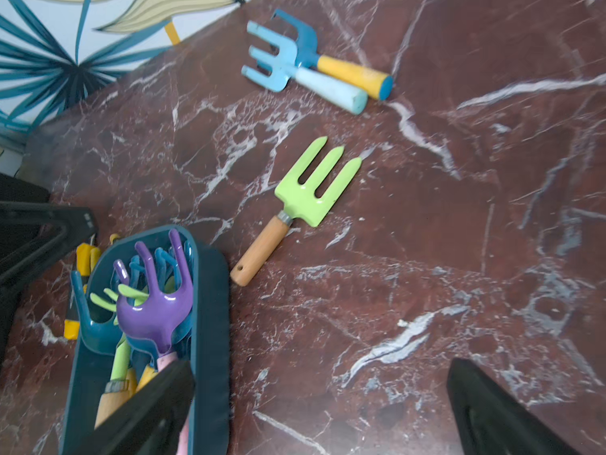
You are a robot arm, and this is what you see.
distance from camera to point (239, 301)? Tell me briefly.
32.0 cm.
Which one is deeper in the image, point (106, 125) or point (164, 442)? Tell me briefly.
Point (106, 125), I'd say.
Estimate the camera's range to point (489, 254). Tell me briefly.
About 22.7 cm.
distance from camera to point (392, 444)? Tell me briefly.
I'd estimate 22.6 cm.
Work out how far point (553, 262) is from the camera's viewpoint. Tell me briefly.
It's about 20.7 cm away.
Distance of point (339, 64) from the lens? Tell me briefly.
The camera is 31.8 cm from point (339, 64).
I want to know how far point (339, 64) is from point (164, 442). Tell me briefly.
Just about 34.7 cm.
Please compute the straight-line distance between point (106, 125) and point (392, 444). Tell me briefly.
~65.7 cm
